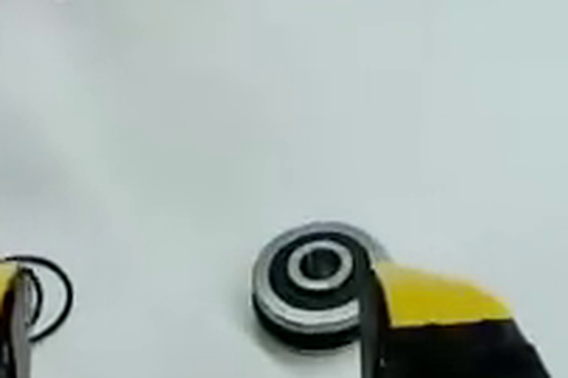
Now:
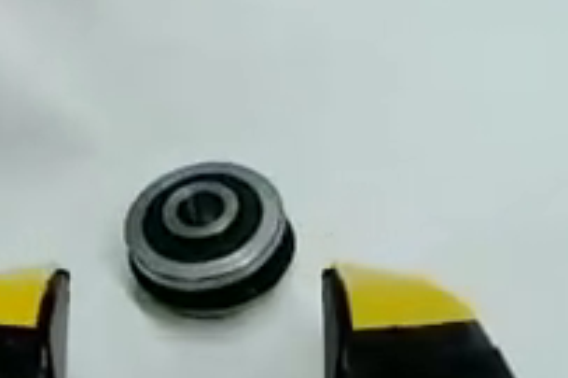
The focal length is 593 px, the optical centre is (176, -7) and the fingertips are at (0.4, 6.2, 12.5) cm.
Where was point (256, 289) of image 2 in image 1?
[351, 331]
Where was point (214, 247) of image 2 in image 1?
[330, 299]
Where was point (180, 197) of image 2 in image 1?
[298, 254]
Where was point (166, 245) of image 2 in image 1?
[288, 296]
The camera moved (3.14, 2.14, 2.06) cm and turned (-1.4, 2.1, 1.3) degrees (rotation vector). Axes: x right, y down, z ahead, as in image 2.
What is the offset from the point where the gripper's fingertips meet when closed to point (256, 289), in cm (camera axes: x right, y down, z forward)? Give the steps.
Same point in image 1: (351, 331)
Lens distortion: too large to triangulate
Estimated depth ≈ 13.1 cm
Right of the camera ≈ 1.9 cm
Down from the camera ≈ 7.2 cm
Offset = (right, down, depth) − fingertips = (1.9, 7.2, 13.1) − (0.4, 6.2, 12.5) = (1.5, 1.0, 0.6) cm
Between the fingers? maybe
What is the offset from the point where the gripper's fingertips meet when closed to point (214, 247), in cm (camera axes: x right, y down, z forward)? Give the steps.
Same point in image 1: (330, 299)
Lens distortion: too large to triangulate
Estimated depth ≈ 13.4 cm
Right of the camera ≈ 0.9 cm
Down from the camera ≈ 6.1 cm
Offset = (right, down, depth) − fingertips = (0.9, 6.1, 13.4) − (0.4, 6.2, 12.5) = (0.5, -0.1, 0.9) cm
Between the fingers? maybe
